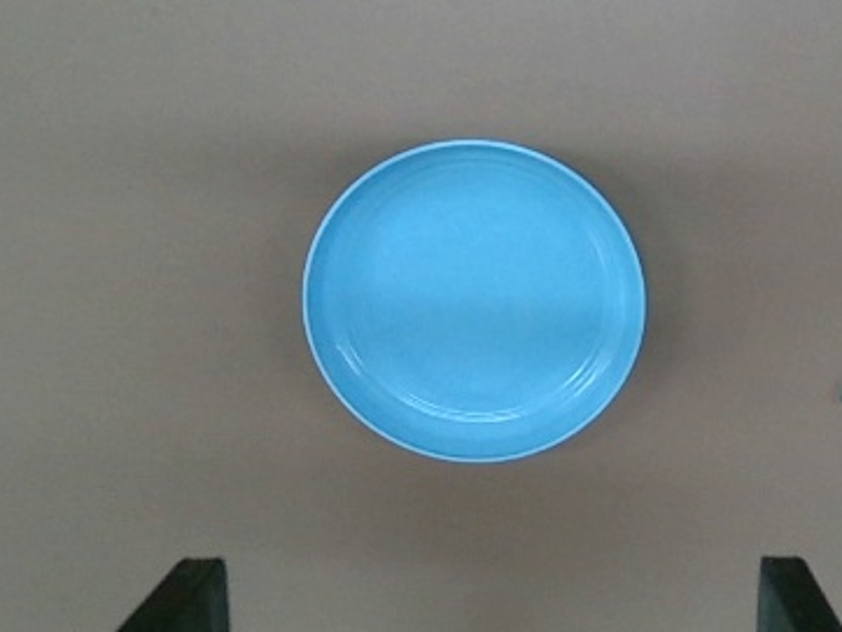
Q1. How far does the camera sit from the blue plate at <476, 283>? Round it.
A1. 54 cm

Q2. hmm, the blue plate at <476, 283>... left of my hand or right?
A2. left

